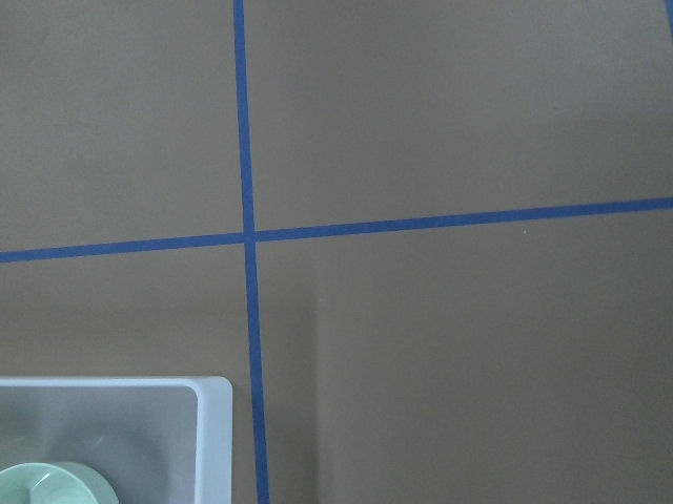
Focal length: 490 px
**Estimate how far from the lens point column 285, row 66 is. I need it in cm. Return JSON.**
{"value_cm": 45.9}

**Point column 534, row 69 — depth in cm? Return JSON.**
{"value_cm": 44.2}

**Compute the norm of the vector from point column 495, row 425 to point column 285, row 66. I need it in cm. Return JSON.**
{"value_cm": 37.0}

